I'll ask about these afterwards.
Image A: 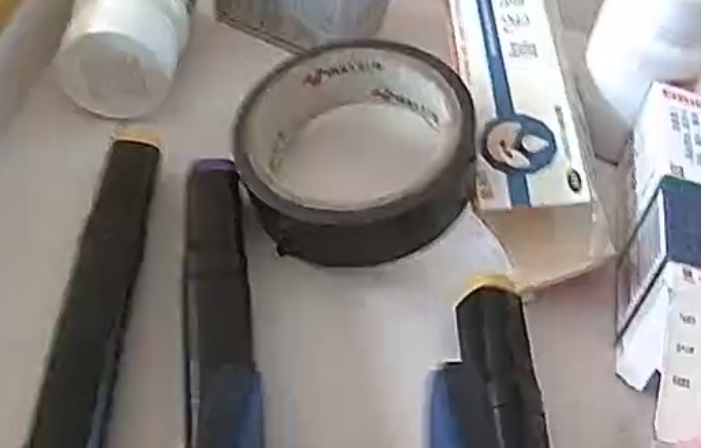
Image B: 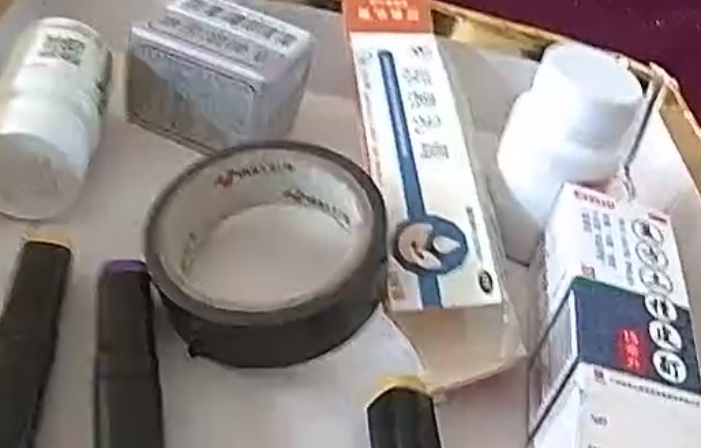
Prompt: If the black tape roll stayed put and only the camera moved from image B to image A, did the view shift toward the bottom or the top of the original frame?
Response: the bottom

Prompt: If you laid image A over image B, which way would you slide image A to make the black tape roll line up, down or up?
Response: down

